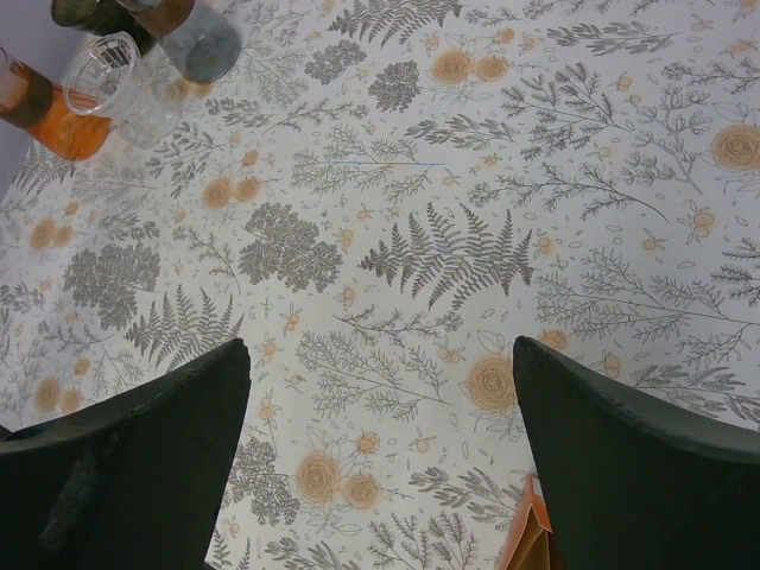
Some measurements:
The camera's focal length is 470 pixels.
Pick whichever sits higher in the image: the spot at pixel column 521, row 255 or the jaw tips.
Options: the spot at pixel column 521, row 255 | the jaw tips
the spot at pixel column 521, row 255

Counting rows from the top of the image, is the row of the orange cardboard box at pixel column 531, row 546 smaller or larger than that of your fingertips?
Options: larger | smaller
larger

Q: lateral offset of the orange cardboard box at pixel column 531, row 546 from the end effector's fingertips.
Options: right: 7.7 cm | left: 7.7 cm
right: 7.7 cm

